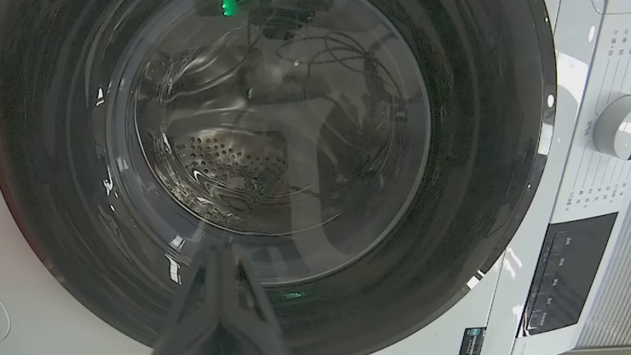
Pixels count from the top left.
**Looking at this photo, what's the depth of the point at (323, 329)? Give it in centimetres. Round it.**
41

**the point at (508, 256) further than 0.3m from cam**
yes

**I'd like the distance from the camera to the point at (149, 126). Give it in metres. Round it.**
0.36

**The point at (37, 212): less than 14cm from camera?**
no

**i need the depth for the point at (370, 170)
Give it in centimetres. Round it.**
39

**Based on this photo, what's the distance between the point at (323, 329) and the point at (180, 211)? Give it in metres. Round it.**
0.18

